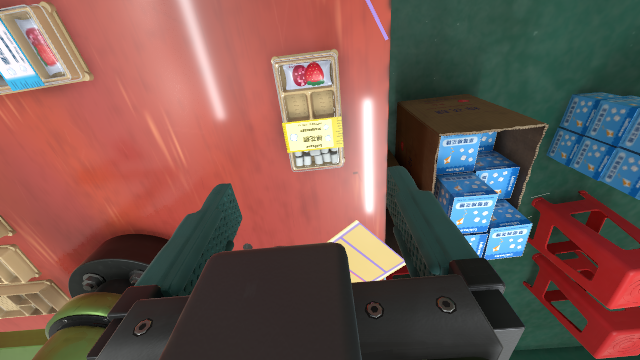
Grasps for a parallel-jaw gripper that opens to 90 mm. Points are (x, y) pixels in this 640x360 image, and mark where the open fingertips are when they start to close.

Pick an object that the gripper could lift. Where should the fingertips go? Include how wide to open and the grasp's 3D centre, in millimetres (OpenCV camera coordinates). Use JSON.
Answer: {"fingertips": [[273, 120], [350, 111]], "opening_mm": 80, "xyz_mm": [-9, -66, 257]}

